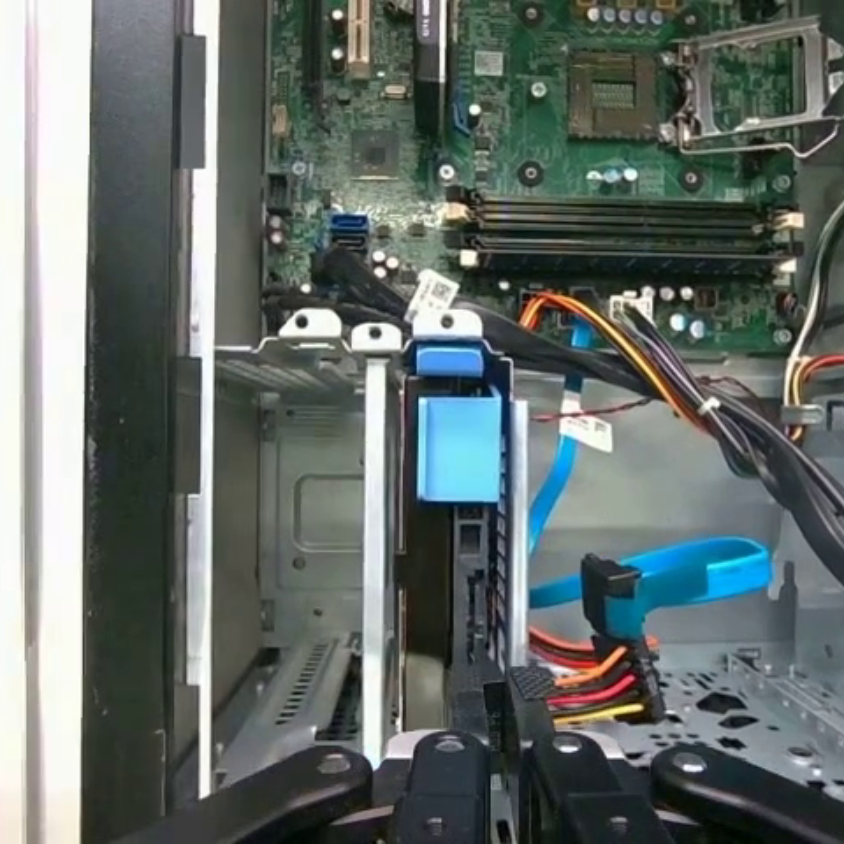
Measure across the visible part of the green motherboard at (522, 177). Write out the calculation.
Actual size ≈ 24.0 cm
Endpoints: (266, 177), (792, 177)
Size in pixels = 792 - 266 = 526 px
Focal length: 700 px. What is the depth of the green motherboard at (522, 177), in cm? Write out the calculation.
Distance from the camera = focal length * actual size / size in pixels = 700 * 24.0 / 526 = 31.9 cm
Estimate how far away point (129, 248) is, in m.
0.156
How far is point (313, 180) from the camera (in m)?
0.314
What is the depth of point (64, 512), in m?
0.327
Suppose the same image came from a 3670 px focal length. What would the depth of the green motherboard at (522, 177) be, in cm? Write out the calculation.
Distance from the camera = focal length * actual size / size in pixels = 3670 * 24.0 / 526 = 167.5 cm
